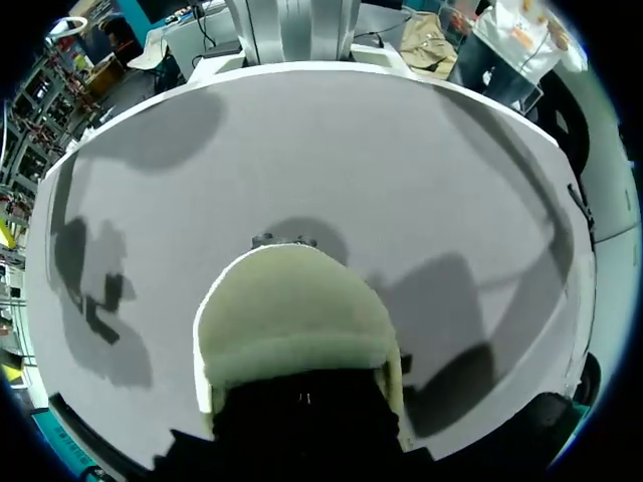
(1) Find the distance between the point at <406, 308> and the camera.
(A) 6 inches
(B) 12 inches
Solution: A
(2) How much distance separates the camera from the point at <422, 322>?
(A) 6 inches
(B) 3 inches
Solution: A
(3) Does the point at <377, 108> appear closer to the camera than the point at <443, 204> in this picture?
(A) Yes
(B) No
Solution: B
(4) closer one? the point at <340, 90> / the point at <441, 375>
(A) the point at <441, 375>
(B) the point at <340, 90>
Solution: A
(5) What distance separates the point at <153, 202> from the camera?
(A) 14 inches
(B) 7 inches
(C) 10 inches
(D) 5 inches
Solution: B
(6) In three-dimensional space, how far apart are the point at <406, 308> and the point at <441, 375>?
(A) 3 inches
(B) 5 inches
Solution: A
